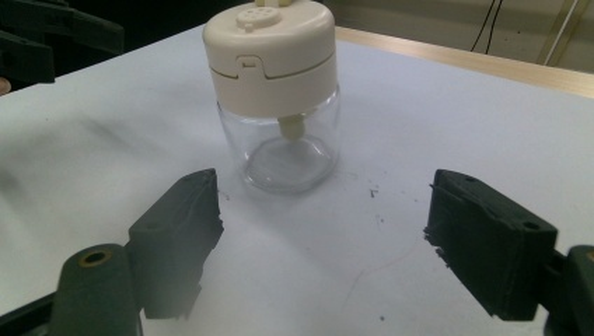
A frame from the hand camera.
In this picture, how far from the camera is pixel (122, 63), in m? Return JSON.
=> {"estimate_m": 0.452}
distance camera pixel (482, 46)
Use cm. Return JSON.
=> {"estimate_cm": 125.9}
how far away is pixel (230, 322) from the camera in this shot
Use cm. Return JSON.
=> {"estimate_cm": 16.1}
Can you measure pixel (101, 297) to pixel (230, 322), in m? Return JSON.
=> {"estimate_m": 0.126}
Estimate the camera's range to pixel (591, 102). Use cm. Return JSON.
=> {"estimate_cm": 27.5}
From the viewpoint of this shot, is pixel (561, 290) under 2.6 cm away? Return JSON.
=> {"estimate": false}
